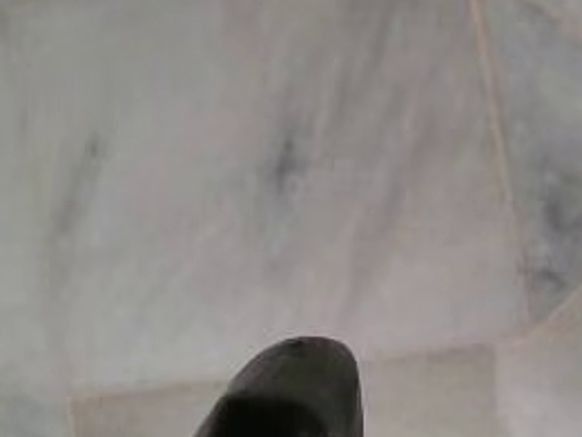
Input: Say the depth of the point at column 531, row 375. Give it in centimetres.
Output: It's roughly 62.8 cm from the lens.
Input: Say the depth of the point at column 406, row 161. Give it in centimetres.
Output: It's roughly 66.6 cm from the lens.
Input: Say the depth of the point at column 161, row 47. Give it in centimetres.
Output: It's roughly 74.2 cm from the lens.
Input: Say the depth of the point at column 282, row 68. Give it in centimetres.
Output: It's roughly 70.4 cm from the lens.
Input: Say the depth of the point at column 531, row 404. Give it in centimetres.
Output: It's roughly 62.7 cm from the lens.
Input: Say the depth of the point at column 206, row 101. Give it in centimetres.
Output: It's roughly 72.6 cm from the lens.
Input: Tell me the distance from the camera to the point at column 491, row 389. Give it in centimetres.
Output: It's about 63.8 cm away.
